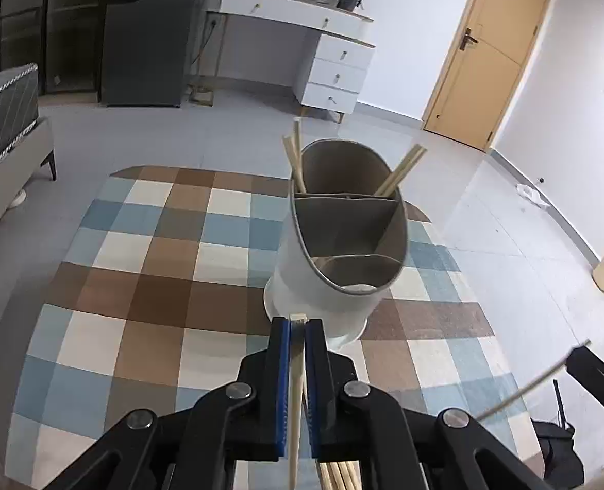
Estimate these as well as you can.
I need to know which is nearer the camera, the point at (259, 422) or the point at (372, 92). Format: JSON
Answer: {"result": "point at (259, 422)"}
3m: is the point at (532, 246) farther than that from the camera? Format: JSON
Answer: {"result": false}
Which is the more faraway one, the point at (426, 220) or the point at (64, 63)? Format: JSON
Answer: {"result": "point at (64, 63)"}
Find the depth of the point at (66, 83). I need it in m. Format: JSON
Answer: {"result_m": 1.3}
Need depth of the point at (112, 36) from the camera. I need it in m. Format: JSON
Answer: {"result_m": 1.1}
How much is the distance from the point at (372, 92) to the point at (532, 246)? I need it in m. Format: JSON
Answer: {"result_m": 1.6}
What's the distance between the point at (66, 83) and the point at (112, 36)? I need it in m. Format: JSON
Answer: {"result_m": 0.5}
